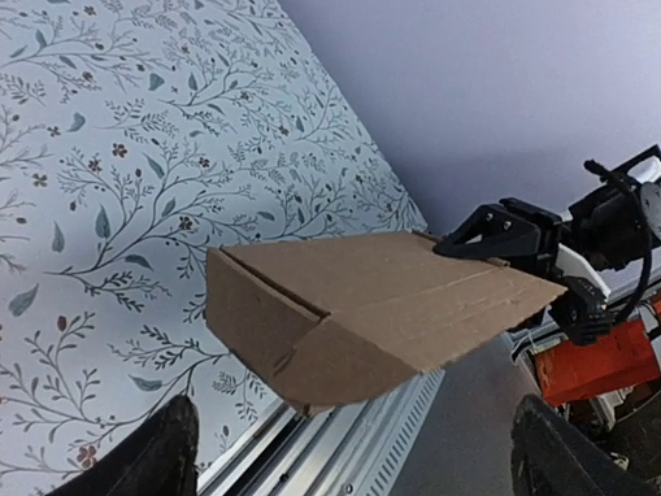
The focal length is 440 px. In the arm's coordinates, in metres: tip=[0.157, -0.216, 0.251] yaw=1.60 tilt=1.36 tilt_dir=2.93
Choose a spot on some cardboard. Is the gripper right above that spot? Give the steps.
Cardboard: at (336, 320)
Going straight down, the gripper lands at: (64, 464)
Error right in the image ≈ 0.031 m
Error up in the image ≈ 0.057 m
Image right, in the arm's axes = (cos(yaw), sin(yaw)) = (cos(1.60), sin(1.60)) = (-0.029, 1.000)
Image up, in the arm's axes = (-sin(yaw), cos(yaw)) = (-1.000, -0.029)
Move = error right × image right + error up × image up = 0.031 × (-0.029, 1.000) + 0.057 × (-1.000, -0.029) = (-0.058, 0.029) m
Target = tip + move = (0.157, -0.216) + (-0.058, 0.029) = (0.099, -0.187) m
Length of the move = √((-0.058)² + 0.029²) = 0.065 m
Lined up (within 0.02 m)? 0.065 ≥ 0.02, so no
